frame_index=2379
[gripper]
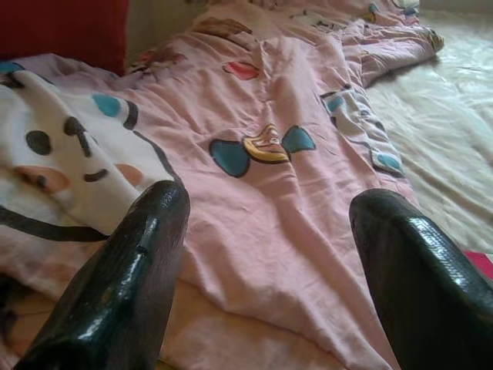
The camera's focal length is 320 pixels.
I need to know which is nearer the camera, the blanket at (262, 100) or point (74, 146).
Point (74, 146), by the look of it.
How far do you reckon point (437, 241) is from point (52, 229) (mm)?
roughly 221 millimetres
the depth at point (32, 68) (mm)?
Roughly 421 millimetres from the viewpoint.
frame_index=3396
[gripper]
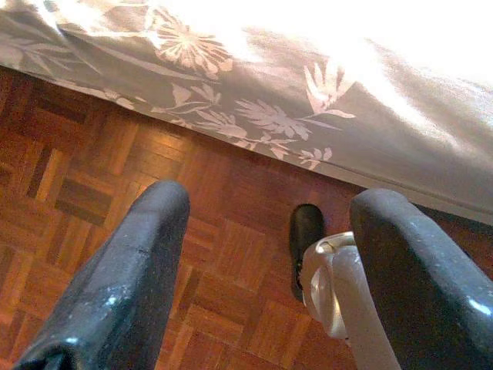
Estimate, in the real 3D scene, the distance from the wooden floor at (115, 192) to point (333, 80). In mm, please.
roughly 604 millimetres
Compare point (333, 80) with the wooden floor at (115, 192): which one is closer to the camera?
point (333, 80)
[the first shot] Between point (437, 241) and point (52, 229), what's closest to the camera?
Point (437, 241) is the nearer one.
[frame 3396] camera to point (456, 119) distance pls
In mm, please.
Close to 240 millimetres.
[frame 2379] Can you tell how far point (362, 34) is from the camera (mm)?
Estimated at 667 millimetres.
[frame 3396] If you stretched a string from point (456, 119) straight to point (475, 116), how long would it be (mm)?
About 12 millimetres, straight-line.
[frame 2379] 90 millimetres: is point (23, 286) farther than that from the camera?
Yes
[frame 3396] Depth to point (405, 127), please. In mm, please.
Around 267 millimetres.
